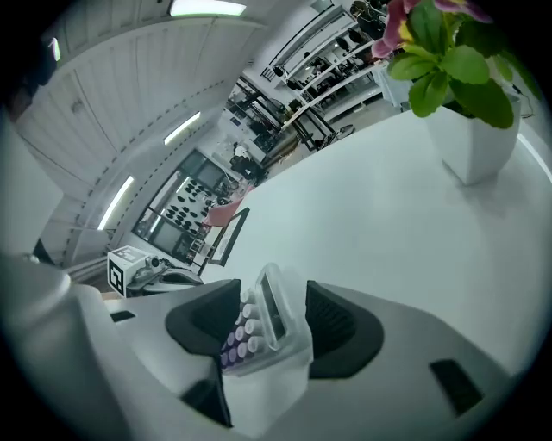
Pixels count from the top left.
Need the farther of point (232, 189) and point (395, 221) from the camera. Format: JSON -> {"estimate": "point (232, 189)"}
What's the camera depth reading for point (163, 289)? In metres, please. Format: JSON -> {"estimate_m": 0.148}
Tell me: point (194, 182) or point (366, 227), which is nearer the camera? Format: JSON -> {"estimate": "point (366, 227)"}
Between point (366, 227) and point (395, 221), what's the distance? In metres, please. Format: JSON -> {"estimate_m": 0.030}
